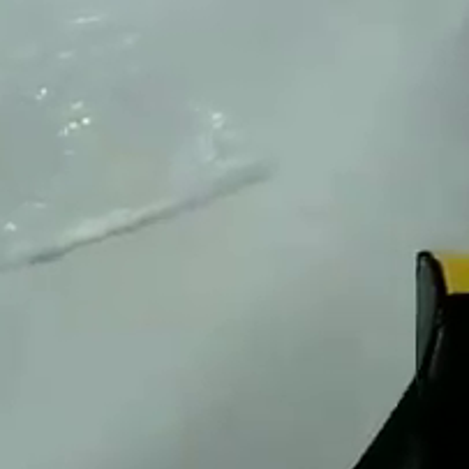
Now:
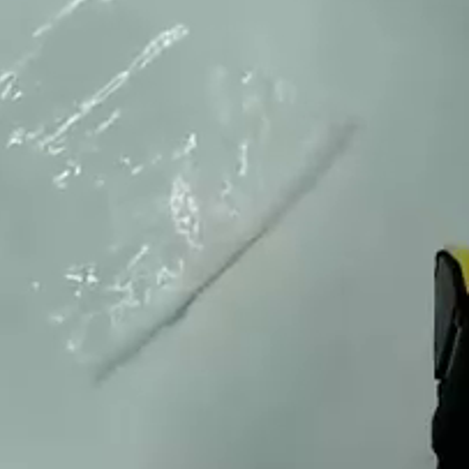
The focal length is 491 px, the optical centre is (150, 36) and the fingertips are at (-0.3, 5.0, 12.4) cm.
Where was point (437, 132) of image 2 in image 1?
[338, 195]
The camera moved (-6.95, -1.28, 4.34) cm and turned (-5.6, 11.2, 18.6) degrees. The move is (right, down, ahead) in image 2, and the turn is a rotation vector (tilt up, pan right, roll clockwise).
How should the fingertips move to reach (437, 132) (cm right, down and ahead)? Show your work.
Match in image 1: (338, 195)
Lens distortion: too large to triangulate
Depth ≈ 20.2 cm
Right of the camera ≈ 13.7 cm
Down from the camera ≈ 4.6 cm
From the fingertips = (right, down, depth) - fingertips = (13.7, 4.6, 20.2) - (-0.3, 5.0, 12.4) = (14.0, -0.4, 7.8) cm
Would closing now pinch that exact spot? no
